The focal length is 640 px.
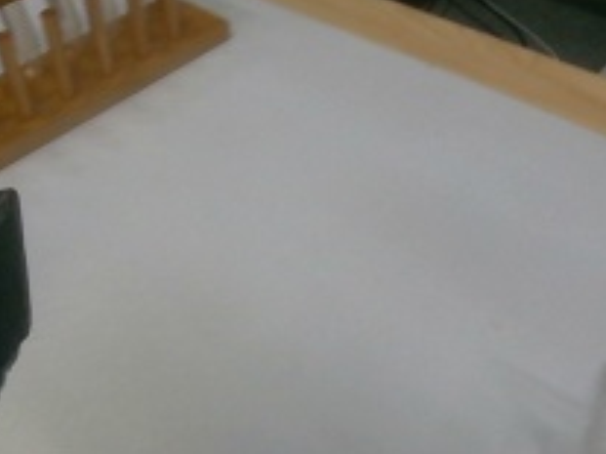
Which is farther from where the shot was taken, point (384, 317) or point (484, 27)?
point (484, 27)

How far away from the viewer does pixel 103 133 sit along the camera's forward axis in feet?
1.27

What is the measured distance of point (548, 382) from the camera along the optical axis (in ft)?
0.93

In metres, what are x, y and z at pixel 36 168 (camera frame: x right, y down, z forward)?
(-0.157, -0.035, 0.367)

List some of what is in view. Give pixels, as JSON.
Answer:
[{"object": "rack", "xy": [36, 48]}]

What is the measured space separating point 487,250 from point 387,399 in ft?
0.33

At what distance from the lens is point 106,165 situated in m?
0.37

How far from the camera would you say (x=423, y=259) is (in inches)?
12.89

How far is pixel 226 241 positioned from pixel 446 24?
0.30 metres

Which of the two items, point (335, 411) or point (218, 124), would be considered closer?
point (335, 411)

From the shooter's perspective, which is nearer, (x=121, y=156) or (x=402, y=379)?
(x=402, y=379)

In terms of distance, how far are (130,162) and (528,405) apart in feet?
0.80

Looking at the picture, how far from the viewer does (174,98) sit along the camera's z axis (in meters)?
0.41

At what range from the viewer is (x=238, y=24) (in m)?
0.48

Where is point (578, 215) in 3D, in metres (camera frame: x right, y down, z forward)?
(0.148, -0.007, 0.350)

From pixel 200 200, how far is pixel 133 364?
104mm

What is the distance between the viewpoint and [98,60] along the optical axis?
15.50 inches

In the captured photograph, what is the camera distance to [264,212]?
347 mm
